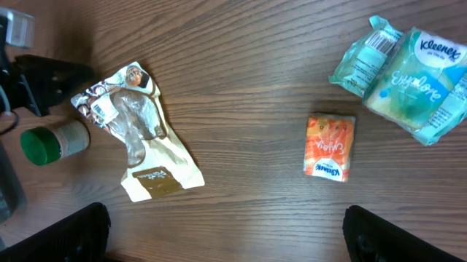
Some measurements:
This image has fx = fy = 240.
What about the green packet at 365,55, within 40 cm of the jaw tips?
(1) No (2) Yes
2
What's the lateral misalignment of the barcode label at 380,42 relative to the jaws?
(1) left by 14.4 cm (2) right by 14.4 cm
2
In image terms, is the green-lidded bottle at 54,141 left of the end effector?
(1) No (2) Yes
2
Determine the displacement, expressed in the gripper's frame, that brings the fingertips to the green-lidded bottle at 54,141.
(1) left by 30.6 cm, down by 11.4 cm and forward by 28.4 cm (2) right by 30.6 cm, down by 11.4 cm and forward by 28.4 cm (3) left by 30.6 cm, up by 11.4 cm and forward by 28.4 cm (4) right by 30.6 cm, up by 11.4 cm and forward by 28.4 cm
1
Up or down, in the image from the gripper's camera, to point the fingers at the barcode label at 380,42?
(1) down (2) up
2
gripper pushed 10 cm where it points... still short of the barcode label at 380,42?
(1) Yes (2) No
1
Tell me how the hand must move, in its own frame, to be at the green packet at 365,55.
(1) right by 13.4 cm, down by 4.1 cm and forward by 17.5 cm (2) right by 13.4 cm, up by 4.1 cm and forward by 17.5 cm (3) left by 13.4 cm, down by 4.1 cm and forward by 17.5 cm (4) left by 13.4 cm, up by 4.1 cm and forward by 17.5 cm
2
